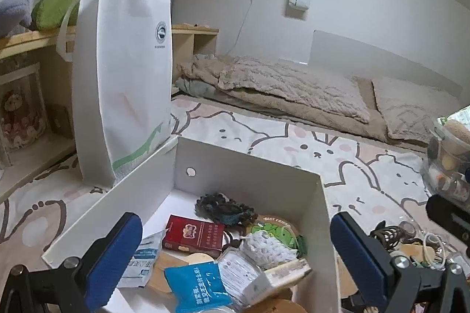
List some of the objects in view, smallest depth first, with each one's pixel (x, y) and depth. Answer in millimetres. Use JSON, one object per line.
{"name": "white crocheted item", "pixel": [267, 252], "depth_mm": 282}
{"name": "dark red box", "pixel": [189, 236], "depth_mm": 312}

